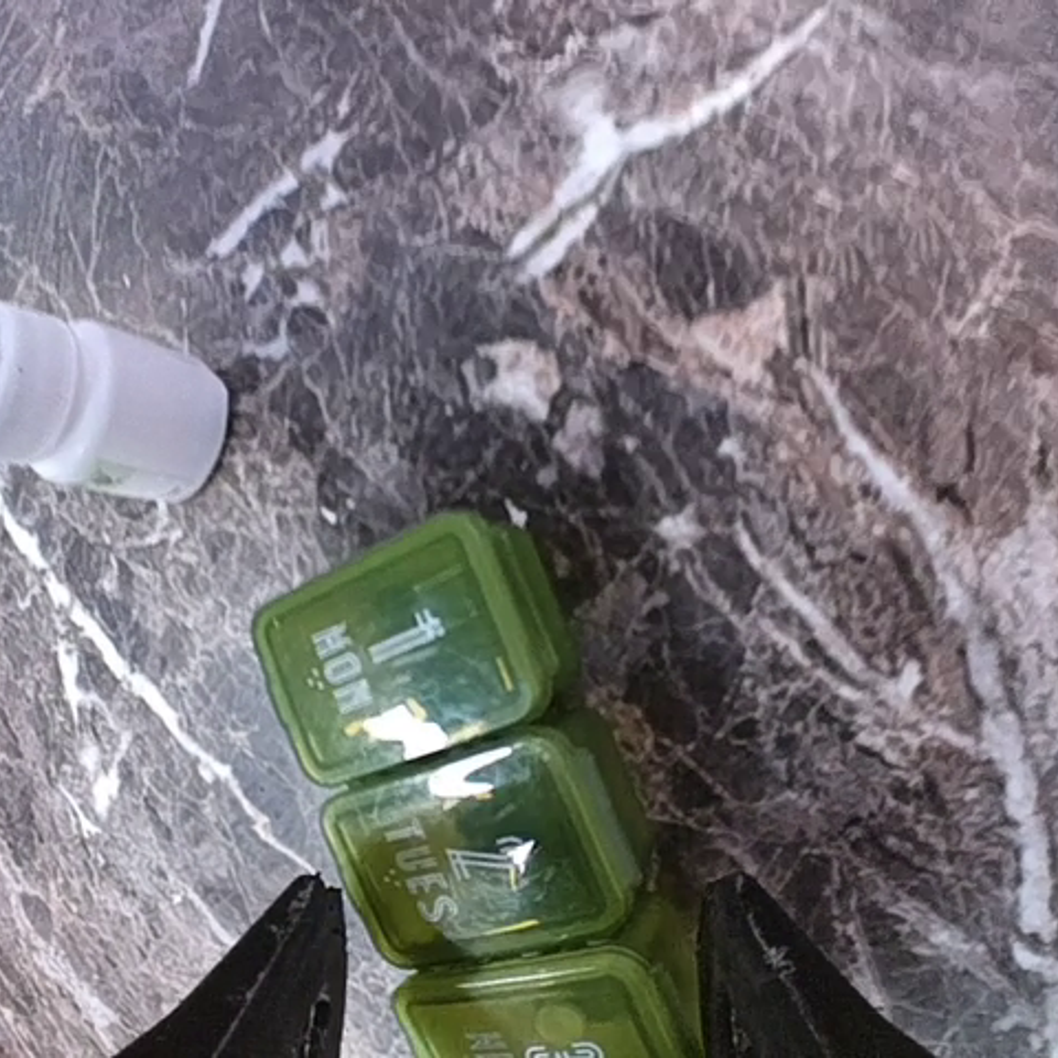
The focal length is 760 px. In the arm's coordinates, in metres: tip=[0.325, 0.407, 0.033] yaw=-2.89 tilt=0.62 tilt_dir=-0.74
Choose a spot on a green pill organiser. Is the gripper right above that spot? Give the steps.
Green pill organiser: at (620, 997)
Spot straight below the gripper: (522, 914)
Error right in the picture ~ 0.016 m
Error up in the picture ~ -0.006 m
Picture right, in the arm's axes = (cos(yaw), sin(yaw)) = (cos(-2.89), sin(-2.89)) = (-0.969, -0.249)
Picture up, in the arm's axes = (-sin(yaw), cos(yaw)) = (0.249, -0.969)
Move = error right * picture right + error up * picture up = 0.016 * (-0.969, -0.249) + (-0.006) * (0.249, -0.969) = (-0.017, 0.002) m
Target = tip + move = (0.325, 0.407) + (-0.017, 0.002) = (0.308, 0.409) m
Length of the move = sqrt((-0.017)**2 + 0.002**2) = 0.017 m
Lined up (within 0.02 m)? 0.017 < 0.02, so yes
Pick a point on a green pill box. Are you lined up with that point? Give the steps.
Green pill box: at (435, 644)
Spot straight below the gripper: (522, 914)
Error right in the picture ~ -0.009 m
Error up in the picture ~ 0.038 m
Picture right, in the arm's axes = (cos(yaw), sin(yaw)) = (cos(-2.89), sin(-2.89)) = (-0.969, -0.249)
Picture up, in the arm's axes = (-sin(yaw), cos(yaw)) = (0.249, -0.969)
Move = error right * picture right + error up * picture up = -0.009 * (-0.969, -0.249) + 0.038 * (0.249, -0.969) = (0.018, -0.035) m
Target = tip + move = (0.325, 0.407) + (0.018, -0.035) = (0.343, 0.372) m
Length of the move = sqrt(0.018**2 + (-0.035)**2) = 0.039 m
Lined up (within 0.02 m)? 0.039 >= 0.02, so no
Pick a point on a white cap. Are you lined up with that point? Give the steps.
White cap: at (14, 375)
Spot straight below the gripper: (522, 914)
Error right in the picture ~ -0.070 m
Error up in the picture ~ 0.076 m
Picture right, in the arm's axes = (cos(yaw), sin(yaw)) = (cos(-2.89), sin(-2.89)) = (-0.969, -0.249)
Picture up, in the arm's axes = (-sin(yaw), cos(yaw)) = (0.249, -0.969)
Move = error right * picture right + error up * picture up = -0.070 * (-0.969, -0.249) + 0.076 * (0.249, -0.969) = (0.087, -0.056) m
Target = tip + move = (0.325, 0.407) + (0.087, -0.056) = (0.412, 0.351) m
Length of the move = sqrt(0.087**2 + (-0.056)**2) = 0.103 m
Lined up (within 0.02 m)? 0.103 >= 0.02, so no
